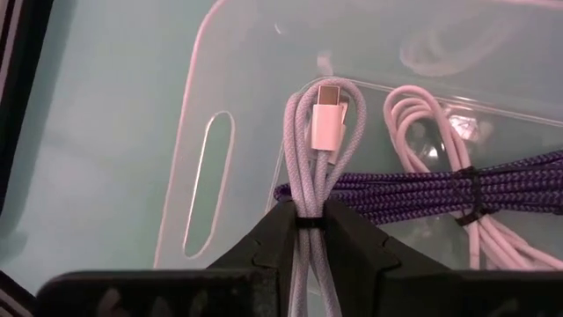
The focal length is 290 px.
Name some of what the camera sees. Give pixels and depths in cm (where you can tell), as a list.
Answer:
- black tie band (308, 225)
- dark braided cable (413, 198)
- white plug (327, 124): 11.0 cm

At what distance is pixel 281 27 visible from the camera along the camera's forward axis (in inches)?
6.46

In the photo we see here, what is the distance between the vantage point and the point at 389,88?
150 mm

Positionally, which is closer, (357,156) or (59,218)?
(357,156)

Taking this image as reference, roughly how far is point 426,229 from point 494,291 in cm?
12.2

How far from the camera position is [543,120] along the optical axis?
0.132 m

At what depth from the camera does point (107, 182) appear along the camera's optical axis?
0.203 m

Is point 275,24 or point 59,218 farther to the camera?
point 59,218

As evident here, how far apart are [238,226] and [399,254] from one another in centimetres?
12.7

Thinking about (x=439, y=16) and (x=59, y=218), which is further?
(x=59, y=218)

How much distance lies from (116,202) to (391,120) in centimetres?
19.0

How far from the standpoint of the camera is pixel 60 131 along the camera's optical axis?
0.700 feet

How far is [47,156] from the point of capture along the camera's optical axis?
0.714 feet

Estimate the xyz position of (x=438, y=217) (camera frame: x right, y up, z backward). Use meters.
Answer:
(0.078, -0.028, -0.144)

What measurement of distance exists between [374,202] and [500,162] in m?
0.065

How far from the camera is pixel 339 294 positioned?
85mm

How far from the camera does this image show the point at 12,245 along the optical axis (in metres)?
0.230

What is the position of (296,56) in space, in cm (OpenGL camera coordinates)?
(0.7, 6.0, -16.3)
